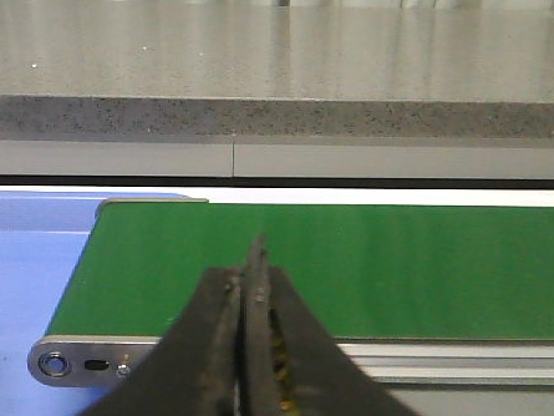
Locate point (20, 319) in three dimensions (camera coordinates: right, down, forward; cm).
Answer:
(-17.6, 7.6, 41.8)

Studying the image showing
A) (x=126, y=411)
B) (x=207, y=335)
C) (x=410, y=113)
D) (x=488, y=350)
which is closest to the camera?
(x=126, y=411)

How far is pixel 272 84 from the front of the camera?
0.637 meters

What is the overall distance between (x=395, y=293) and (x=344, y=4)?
2.953ft

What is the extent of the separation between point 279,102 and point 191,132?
3.66 inches

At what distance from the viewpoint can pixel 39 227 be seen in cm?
52.2

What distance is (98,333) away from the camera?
1.003 feet

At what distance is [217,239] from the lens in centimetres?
39.6

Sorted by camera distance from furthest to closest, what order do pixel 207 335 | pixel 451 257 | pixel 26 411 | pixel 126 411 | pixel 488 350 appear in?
pixel 451 257, pixel 26 411, pixel 488 350, pixel 207 335, pixel 126 411

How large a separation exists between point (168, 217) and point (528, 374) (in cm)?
23.6

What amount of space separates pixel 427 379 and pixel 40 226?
35.1cm

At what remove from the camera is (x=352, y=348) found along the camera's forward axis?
31.2 cm

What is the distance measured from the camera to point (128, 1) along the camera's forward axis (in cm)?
111.3

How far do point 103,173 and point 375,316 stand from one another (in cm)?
38.7

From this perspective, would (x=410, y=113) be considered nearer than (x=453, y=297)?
No

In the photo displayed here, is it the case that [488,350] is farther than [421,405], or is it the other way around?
[421,405]

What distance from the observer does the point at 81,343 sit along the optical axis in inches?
11.71

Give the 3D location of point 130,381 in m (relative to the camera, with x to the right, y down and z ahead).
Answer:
(-0.018, 0.022, 0.077)

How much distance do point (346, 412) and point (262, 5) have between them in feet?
3.727

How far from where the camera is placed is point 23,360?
1.258 feet

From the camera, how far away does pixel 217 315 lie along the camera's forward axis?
98 mm

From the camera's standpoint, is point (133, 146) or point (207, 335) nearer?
point (207, 335)

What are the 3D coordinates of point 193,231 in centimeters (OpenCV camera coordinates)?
(-5.5, 1.5, 40.4)
